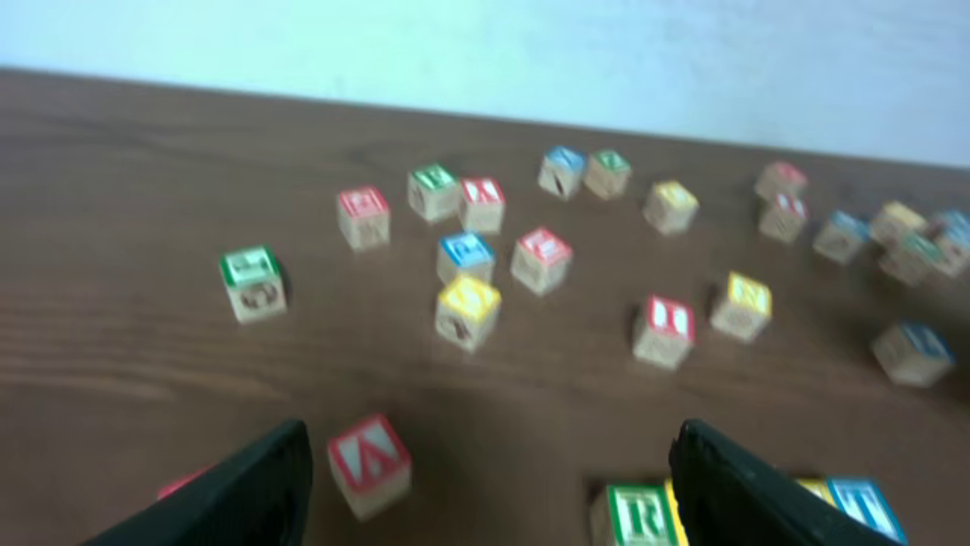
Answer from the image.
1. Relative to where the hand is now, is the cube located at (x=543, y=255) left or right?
right
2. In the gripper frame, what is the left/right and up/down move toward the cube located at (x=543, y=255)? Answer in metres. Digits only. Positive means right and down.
(0.039, 0.069)
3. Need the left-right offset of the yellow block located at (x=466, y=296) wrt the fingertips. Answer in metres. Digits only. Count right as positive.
-0.014
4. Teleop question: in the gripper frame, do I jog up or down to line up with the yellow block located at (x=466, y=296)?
down
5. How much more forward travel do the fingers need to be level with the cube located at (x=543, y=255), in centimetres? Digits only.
24.8
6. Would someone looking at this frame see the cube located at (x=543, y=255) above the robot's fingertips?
Yes
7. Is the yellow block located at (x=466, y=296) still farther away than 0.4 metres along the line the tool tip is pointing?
No
